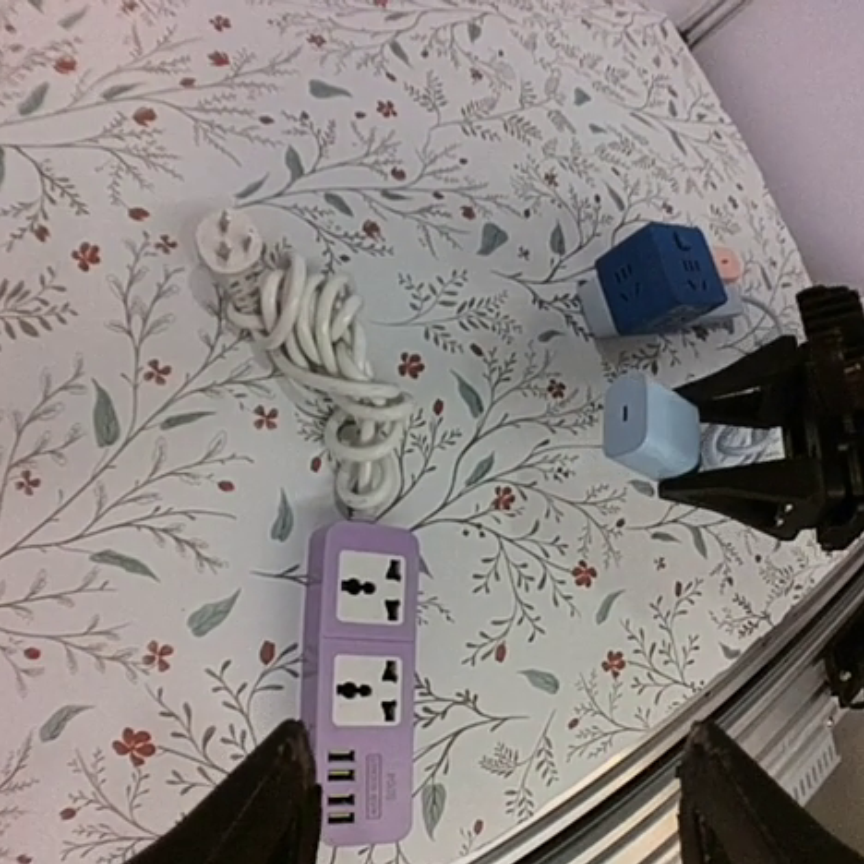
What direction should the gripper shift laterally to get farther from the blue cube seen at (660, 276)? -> left
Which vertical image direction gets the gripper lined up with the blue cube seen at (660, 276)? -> up
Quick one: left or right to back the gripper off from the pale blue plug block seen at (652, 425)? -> left
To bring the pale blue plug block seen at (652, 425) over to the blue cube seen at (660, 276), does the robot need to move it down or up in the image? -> up
